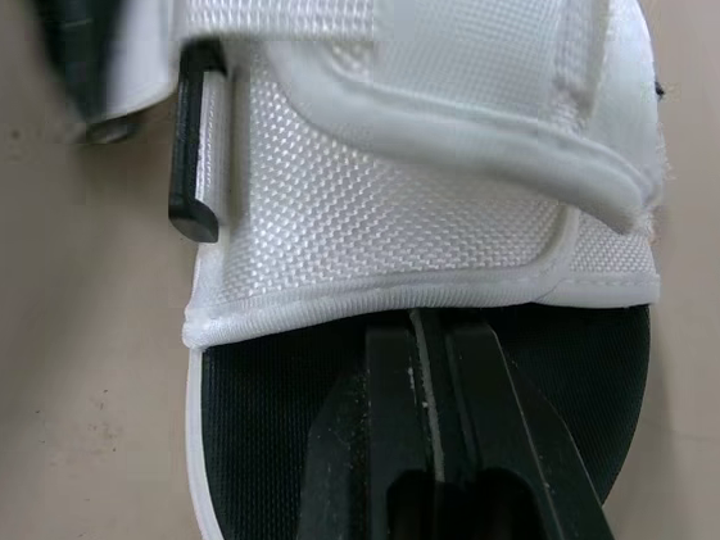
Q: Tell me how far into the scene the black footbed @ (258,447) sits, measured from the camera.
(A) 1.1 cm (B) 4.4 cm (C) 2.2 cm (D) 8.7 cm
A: D
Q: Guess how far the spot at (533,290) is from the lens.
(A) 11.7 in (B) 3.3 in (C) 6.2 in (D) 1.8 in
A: B
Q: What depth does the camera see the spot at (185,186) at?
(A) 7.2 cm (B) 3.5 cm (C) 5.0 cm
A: A
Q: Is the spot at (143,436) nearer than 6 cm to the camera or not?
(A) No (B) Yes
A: A
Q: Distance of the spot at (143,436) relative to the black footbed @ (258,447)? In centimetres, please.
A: 2.5 cm.
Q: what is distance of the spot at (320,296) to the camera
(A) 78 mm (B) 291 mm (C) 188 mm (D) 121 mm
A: A
